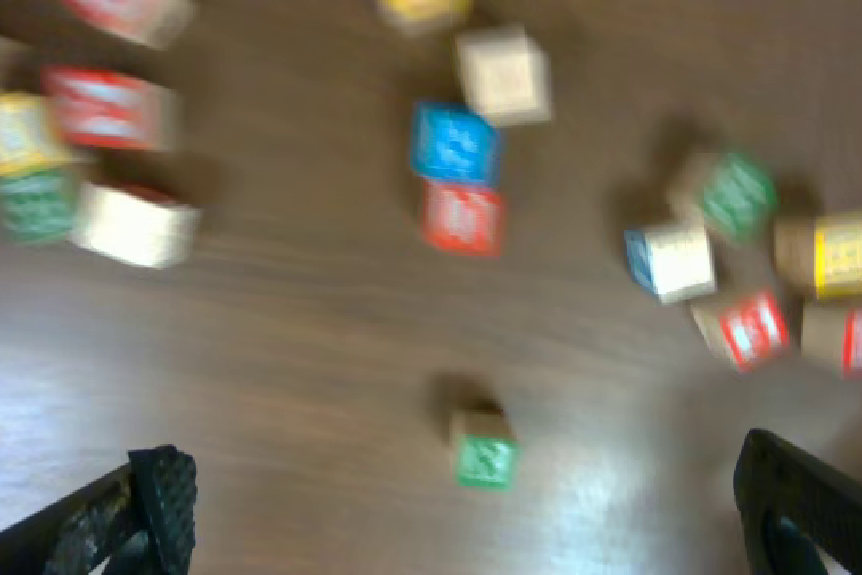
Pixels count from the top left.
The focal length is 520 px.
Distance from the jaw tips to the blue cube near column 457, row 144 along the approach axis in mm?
about 170 millimetres
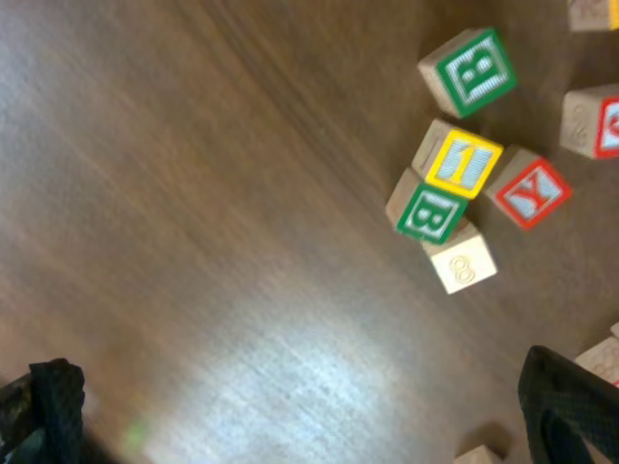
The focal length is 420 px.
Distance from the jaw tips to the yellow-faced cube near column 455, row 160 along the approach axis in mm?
about 138 millimetres
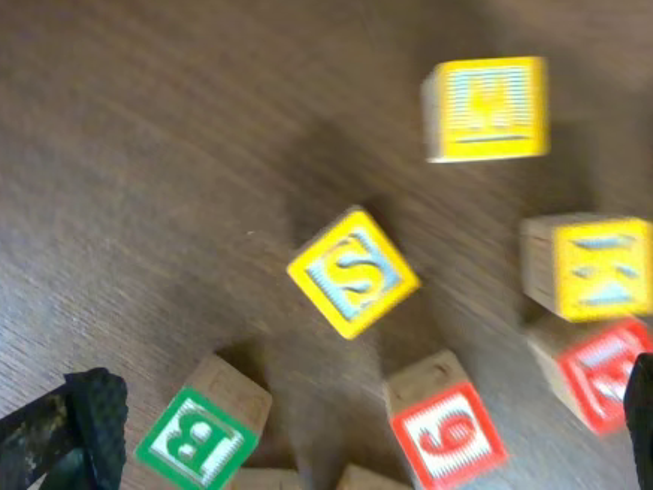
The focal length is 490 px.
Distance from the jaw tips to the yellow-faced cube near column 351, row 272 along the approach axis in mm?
about 58 millimetres
